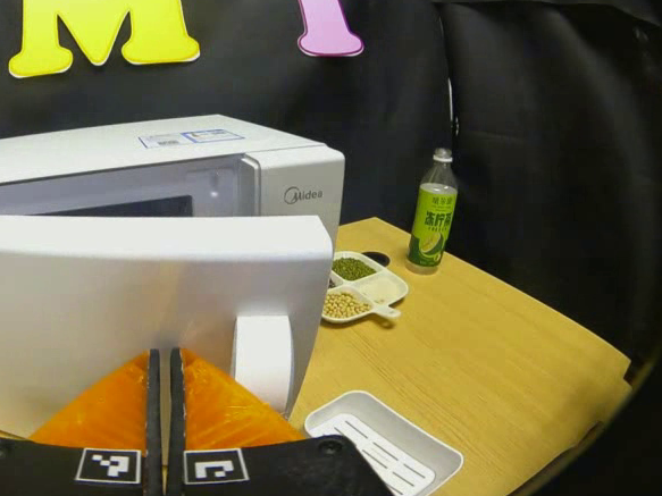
Looking through the camera, the surface at column 400, row 368 is about 0.38 meters away.
Looking through the camera, the microwave oven located at column 179, row 160 is about 0.21 meters away.
Looking through the camera, the white loop handle located at column 264, row 360 is about 0.13 meters away.
Looking through the camera, the surface at column 133, row 56 is about 0.47 meters away.
